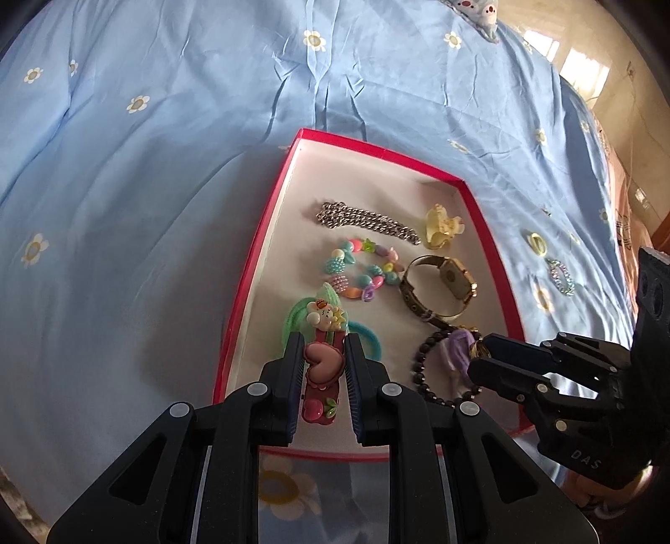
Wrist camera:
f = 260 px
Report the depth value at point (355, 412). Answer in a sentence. Point (355, 412) sits about 7.7 centimeters away.
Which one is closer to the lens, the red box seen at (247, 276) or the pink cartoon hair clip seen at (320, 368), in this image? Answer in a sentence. I'd say the pink cartoon hair clip.
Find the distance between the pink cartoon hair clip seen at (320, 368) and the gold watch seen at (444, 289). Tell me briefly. About 14.0 centimeters, straight-line.
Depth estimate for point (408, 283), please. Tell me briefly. Close to 18.3 centimeters.
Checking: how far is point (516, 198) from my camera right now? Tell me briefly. Roughly 32.6 centimeters.
